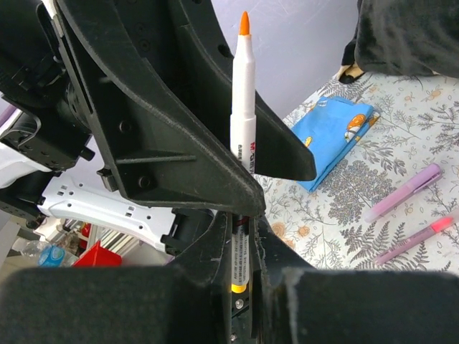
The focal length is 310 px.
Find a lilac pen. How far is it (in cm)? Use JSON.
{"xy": [429, 175], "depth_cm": 40.0}
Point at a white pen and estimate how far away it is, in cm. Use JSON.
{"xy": [244, 62], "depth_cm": 10.7}
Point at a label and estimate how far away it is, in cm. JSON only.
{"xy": [54, 254], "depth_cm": 84.4}
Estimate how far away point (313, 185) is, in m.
0.532
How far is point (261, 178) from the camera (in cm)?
64.7
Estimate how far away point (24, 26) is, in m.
0.179
